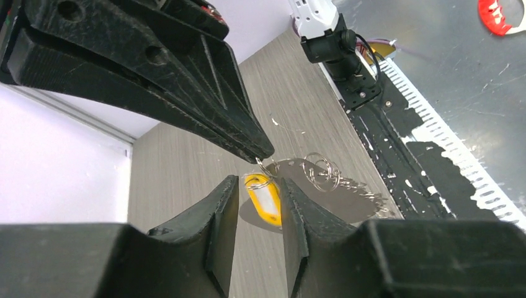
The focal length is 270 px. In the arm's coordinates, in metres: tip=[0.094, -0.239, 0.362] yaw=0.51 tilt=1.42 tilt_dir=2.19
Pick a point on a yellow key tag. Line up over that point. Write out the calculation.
Yellow key tag: at (263, 190)
Spot straight below the gripper: (391, 257)
Offset right in the picture: about -0.011 m
Offset up in the picture: about 0.004 m
Picture right, in the arm's axes = (cos(yaw), sin(yaw)) = (cos(0.51), sin(0.51)) = (0.873, 0.488)
Picture up, in the arm's axes = (-sin(yaw), cos(yaw)) = (-0.488, 0.873)
Move = offset right * picture right + offset up * picture up = -0.011 * (0.873, 0.488) + 0.004 * (-0.488, 0.873) = (-0.012, -0.002) m
Target = tip + move = (0.094, -0.239) + (-0.012, -0.002) = (0.082, -0.241) m
Distance to move = sqrt((-0.012)^2 + (-0.002)^2) = 0.012 m
Lined up to begin with (within 0.02 m)? 0.012 < 0.02, so yes
